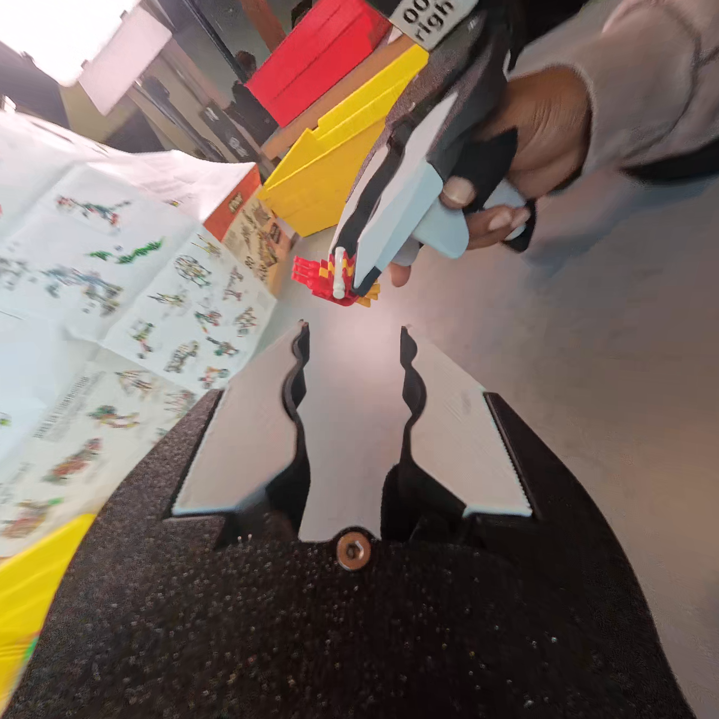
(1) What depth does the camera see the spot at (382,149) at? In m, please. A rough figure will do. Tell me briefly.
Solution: In camera coordinates, the spot at (382,149) has a depth of 0.19 m.
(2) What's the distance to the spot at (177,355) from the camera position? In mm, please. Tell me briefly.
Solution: The spot at (177,355) lies at roughly 364 mm from the camera.
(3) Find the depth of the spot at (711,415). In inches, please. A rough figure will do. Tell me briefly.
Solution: The spot at (711,415) lies at roughly 6 in from the camera.
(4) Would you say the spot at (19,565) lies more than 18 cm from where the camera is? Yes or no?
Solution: yes
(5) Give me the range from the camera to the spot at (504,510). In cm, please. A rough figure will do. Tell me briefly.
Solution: The spot at (504,510) lies at roughly 6 cm from the camera.
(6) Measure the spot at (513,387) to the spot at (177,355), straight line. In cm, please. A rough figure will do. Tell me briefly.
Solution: distance from the spot at (513,387) to the spot at (177,355) is roughly 36 cm
